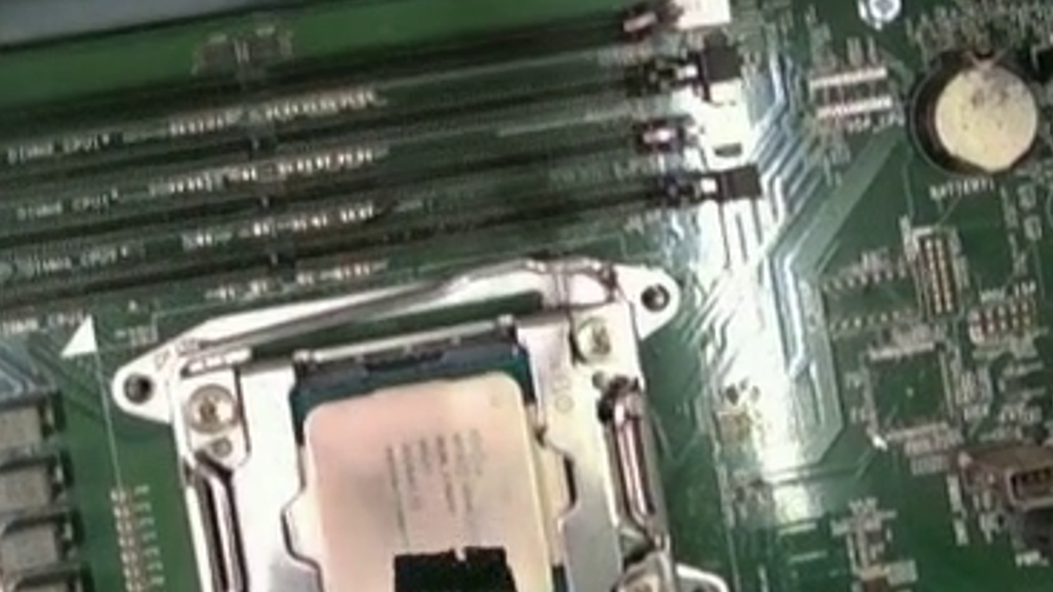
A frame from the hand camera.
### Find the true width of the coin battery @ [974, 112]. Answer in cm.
roughly 2.4 cm

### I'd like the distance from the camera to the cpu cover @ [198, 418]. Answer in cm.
roughly 19.5 cm

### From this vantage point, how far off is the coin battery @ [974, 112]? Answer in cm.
roughly 20.8 cm

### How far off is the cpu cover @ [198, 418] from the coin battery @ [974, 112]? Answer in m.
roughly 0.150 m

